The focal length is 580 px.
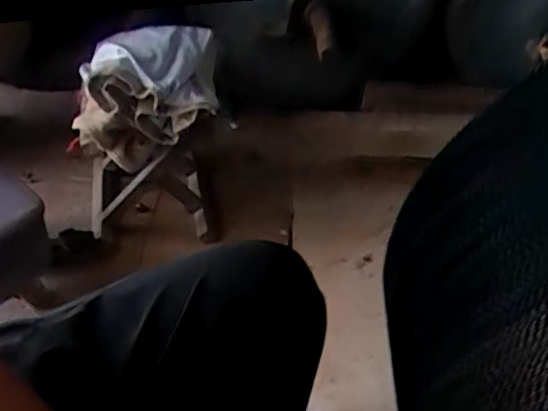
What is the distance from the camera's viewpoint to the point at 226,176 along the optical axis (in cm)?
141.9

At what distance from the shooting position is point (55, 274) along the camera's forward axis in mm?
1082

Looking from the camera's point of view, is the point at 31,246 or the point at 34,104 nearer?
the point at 31,246

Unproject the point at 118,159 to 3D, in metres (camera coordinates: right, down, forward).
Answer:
(-0.260, -0.078, 0.979)

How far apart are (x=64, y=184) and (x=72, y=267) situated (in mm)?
296

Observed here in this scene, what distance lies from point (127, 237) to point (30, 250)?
0.207m

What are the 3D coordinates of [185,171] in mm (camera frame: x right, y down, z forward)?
(-204, -79, 1344)

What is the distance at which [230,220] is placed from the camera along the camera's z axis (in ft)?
4.637

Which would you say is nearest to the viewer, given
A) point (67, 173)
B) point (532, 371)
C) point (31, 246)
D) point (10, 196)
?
point (532, 371)

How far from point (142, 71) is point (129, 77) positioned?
24 mm

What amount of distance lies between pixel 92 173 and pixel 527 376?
1104 millimetres

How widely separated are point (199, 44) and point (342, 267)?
0.518 m

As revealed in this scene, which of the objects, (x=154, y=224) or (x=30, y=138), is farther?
(x=30, y=138)

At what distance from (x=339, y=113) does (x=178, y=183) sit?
0.372 m

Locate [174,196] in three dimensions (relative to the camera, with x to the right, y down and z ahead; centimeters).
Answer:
(-20.8, -2.0, 122.5)

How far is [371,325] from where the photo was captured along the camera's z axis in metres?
1.076

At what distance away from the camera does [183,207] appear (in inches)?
48.34

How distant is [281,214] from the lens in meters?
1.367

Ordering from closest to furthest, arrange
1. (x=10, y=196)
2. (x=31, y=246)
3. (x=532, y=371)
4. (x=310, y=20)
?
(x=532, y=371)
(x=10, y=196)
(x=31, y=246)
(x=310, y=20)

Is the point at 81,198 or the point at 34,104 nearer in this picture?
the point at 81,198

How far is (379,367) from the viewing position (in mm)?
992

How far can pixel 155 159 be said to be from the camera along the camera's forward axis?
1.073m

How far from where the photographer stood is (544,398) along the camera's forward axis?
1.203 ft
